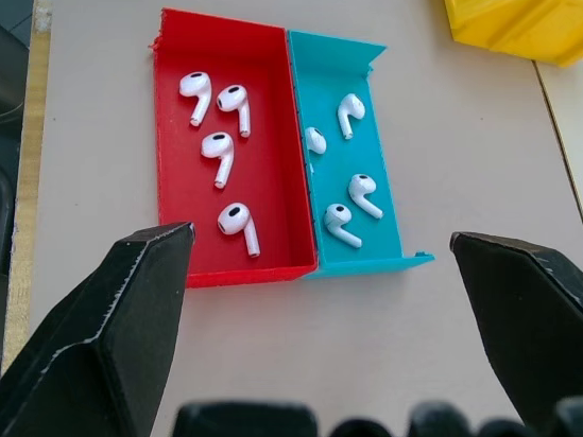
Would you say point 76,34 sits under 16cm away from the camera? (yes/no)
no

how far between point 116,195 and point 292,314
About 11.2cm.

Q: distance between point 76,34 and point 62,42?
They're about 1.0cm apart.

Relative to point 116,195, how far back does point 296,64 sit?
That's about 5.9cm.

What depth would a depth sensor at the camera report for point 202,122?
Estimated at 24.5cm.

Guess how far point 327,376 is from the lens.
It's roughly 22.4cm from the lens.

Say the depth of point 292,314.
Roughly 23.0cm.

